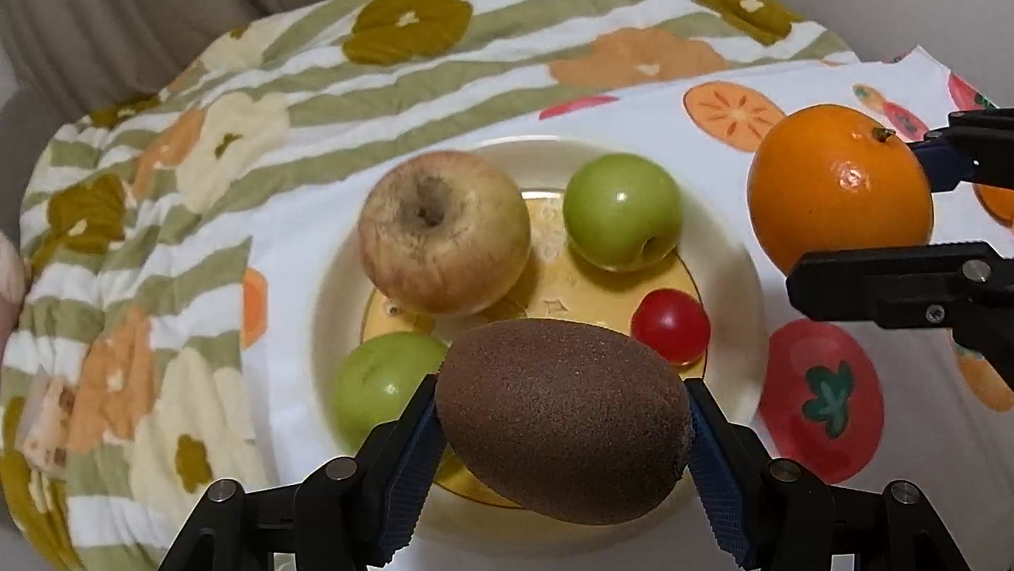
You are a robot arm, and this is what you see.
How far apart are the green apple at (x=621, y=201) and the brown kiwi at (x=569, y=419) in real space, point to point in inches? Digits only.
4.3
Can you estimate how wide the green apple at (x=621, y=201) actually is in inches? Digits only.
2.0
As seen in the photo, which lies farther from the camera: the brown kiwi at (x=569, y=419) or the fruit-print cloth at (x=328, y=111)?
fruit-print cloth
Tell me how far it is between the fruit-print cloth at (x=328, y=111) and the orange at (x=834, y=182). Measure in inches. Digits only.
26.7
